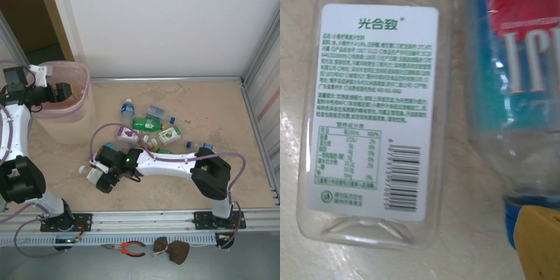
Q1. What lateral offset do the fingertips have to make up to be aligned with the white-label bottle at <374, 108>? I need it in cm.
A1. Approximately 0.3 cm left.

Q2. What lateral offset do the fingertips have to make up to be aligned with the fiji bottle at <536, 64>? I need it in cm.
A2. Approximately 5.9 cm right.

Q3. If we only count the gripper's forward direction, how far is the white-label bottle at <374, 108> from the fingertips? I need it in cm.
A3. 4.7 cm from the fingertips.

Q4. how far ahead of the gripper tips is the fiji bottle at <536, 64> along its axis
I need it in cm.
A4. It's 3.9 cm.

